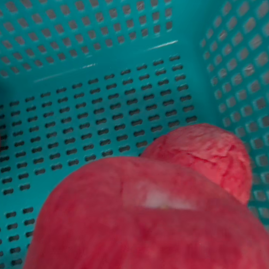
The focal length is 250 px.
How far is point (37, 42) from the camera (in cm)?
19.6
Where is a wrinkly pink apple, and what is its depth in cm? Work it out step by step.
Location: (205, 157)
Endpoints: (165, 135), (251, 175)
Size in the image = sqrt((251 - 165)**2 + (175 - 135)**2) = 95 px
True size ~ 5.4 cm
Depth = focal length * true size / size in the image = 250 * 5.4 / 95 = 14.2 cm
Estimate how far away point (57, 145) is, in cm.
22.2
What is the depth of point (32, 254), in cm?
6.0
